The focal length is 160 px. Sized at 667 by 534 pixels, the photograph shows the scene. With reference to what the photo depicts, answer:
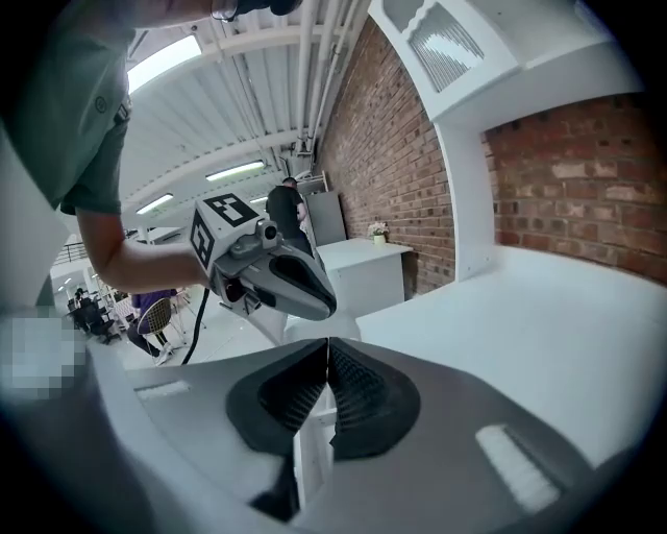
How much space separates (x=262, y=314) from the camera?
1.904 feet

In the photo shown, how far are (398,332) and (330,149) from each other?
106.09 inches

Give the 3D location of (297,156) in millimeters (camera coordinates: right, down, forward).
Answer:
(-697, -2155, 2863)

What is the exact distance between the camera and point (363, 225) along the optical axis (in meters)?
1.912

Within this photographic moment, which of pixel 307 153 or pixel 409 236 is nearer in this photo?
pixel 409 236

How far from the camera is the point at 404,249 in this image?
1.039m

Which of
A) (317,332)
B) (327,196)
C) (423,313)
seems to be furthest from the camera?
(327,196)

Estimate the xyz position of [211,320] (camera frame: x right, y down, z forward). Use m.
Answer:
(-2.029, 0.999, 2.187)

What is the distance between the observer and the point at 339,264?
1.040 m

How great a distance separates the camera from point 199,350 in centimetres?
144.9

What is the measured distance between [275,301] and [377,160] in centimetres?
143.6

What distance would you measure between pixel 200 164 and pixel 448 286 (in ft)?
12.621

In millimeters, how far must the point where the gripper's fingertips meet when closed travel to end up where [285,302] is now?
70

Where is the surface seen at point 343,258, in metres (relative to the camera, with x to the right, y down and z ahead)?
(0.092, -0.027, 1.204)

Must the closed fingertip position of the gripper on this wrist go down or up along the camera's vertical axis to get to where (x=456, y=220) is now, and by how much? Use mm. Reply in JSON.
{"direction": "up", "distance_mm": 177}

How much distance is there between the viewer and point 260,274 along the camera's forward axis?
0.168m

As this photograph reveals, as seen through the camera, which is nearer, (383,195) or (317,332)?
(317,332)

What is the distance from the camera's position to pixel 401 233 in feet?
3.862

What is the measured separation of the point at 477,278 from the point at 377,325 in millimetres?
394

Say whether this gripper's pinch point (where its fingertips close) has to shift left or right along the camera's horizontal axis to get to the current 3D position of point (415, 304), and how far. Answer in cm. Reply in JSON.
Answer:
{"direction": "right", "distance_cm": 25.3}

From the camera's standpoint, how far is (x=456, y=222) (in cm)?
39.6

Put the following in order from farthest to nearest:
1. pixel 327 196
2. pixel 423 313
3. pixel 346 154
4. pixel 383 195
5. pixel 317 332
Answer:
pixel 327 196 > pixel 346 154 > pixel 383 195 > pixel 317 332 > pixel 423 313

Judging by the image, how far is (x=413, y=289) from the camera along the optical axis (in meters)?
1.196

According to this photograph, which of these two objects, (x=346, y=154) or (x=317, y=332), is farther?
(x=346, y=154)

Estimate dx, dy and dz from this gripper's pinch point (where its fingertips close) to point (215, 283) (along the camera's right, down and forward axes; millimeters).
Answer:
(-140, -26, 66)

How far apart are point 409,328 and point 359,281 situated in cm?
67.3

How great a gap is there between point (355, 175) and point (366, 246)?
895 mm
